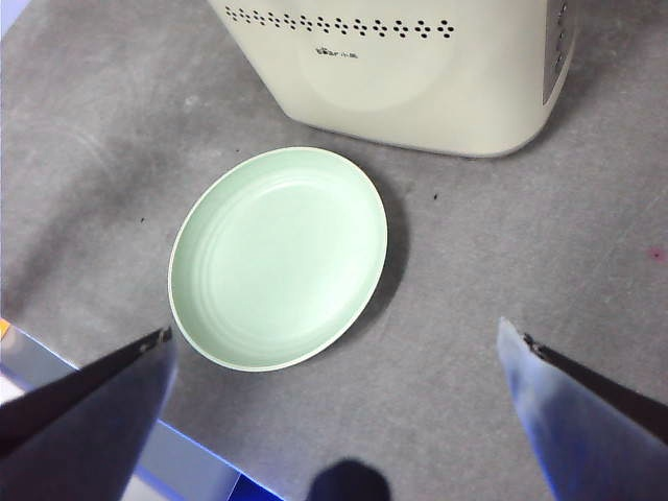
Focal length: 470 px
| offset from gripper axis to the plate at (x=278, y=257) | 6 cm to the left; 8 cm down. |
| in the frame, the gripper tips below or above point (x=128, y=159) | Below. |
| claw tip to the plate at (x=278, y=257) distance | 28 cm. |
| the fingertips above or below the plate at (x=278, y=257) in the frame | Below. |
